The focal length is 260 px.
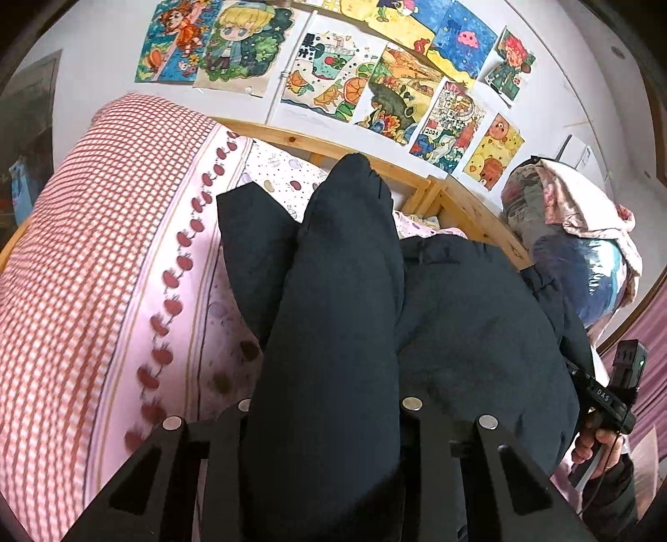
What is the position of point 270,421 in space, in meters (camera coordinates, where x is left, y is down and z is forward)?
(0.018, 0.039, 0.068)

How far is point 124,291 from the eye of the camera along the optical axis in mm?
157

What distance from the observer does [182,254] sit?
221mm

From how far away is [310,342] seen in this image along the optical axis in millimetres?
86

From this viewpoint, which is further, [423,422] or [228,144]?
[228,144]

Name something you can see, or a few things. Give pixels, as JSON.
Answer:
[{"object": "checked quilt", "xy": [84, 250]}]

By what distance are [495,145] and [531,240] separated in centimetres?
67.7

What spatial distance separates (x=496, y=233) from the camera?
28.39 inches

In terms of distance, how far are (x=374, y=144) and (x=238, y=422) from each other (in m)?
1.01

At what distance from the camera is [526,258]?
61.1cm

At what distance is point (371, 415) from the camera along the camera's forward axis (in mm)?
72

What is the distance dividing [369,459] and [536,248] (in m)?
0.72

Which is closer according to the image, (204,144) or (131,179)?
(131,179)

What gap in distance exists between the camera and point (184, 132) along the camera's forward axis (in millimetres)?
256

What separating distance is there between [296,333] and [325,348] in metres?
0.01

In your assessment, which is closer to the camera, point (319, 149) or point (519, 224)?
point (519, 224)

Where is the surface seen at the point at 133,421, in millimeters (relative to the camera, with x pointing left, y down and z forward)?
(122, 81, 110)

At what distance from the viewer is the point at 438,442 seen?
6.1cm
